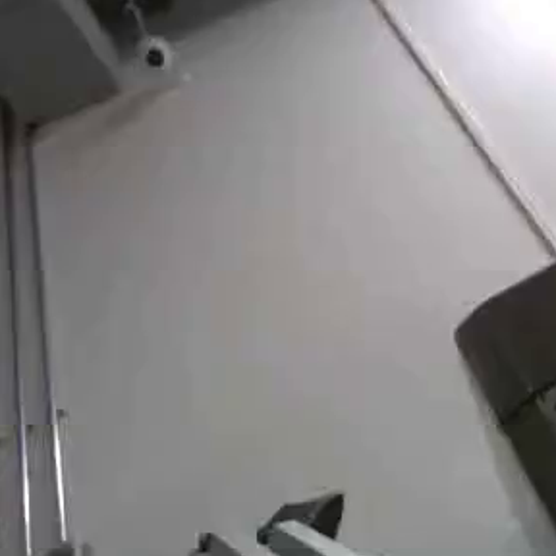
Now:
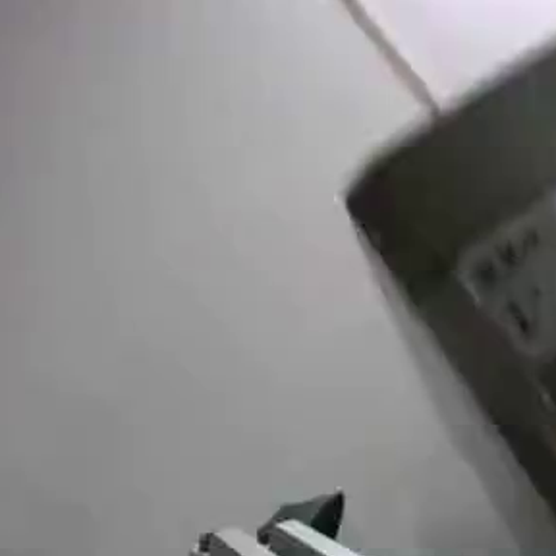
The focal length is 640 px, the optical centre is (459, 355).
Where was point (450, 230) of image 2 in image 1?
[540, 370]
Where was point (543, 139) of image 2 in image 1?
out of view
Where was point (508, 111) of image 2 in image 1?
out of view
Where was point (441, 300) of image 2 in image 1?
[527, 427]
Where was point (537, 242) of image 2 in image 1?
out of view
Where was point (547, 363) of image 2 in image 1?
out of view
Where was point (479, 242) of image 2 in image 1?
out of view
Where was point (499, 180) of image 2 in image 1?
out of view
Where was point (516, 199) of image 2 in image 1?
out of view
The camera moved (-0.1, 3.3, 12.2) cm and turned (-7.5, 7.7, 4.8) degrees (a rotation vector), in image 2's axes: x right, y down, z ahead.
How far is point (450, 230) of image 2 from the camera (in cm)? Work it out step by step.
In image 1: (540, 370)
Lens distortion: small
Without the rotation = (540, 370) rotated by (7.5, -7.7, -4.8) degrees = (451, 283)
Parallax in y = 283 − 230 = 53 px
Pixels from centre = 283 − 355 = -72 px
Depth = (focal length × move down − pixels from centre × move ahead) ÷ parallax = (640 × 3.3 − (-72) × 12.2) ÷ 53 = (2112 − (-878.4)) ÷ 53 = 2990.4 ÷ 53 = 56.4 cm
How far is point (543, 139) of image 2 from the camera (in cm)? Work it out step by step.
In image 1: out of view, so can't triangulate
Depth ≈ 58.6 cm
